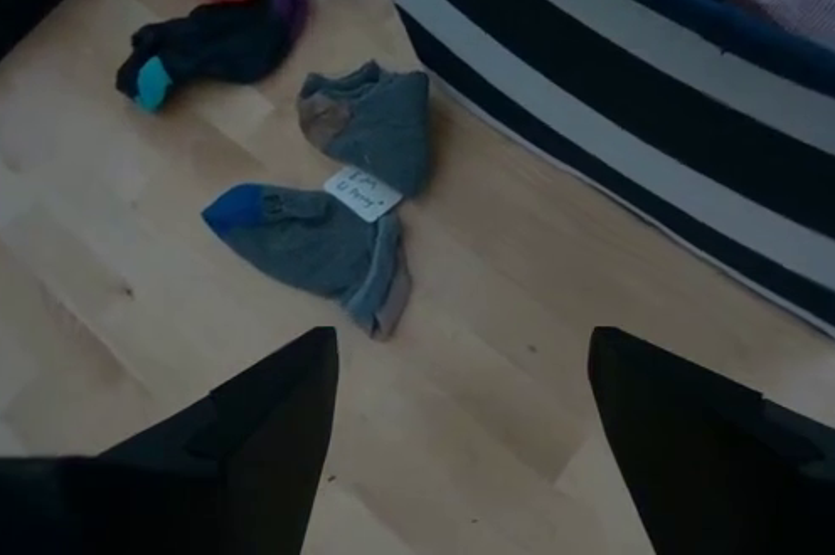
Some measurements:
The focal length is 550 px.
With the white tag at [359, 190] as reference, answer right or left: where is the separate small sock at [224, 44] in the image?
left
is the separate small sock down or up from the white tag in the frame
up
